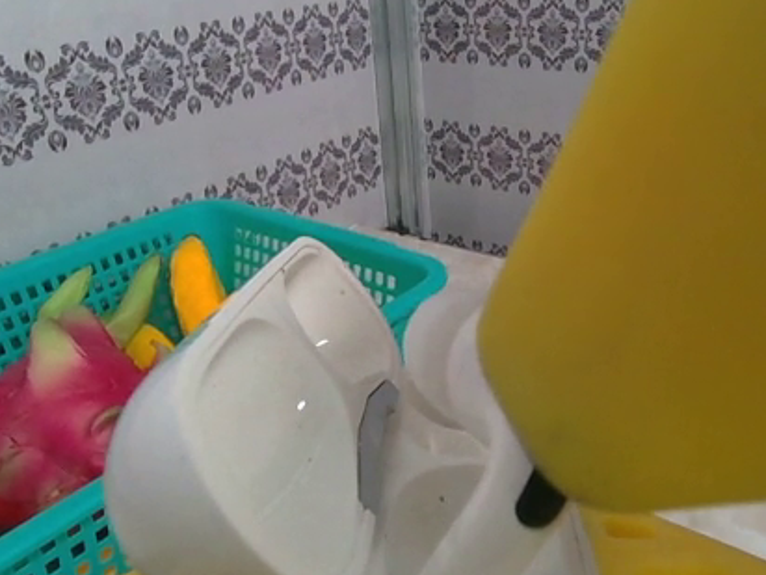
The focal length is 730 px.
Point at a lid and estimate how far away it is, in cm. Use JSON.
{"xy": [238, 460], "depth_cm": 5.0}
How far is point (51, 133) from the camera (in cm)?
50.7
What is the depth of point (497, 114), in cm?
75.8
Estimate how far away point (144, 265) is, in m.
0.51
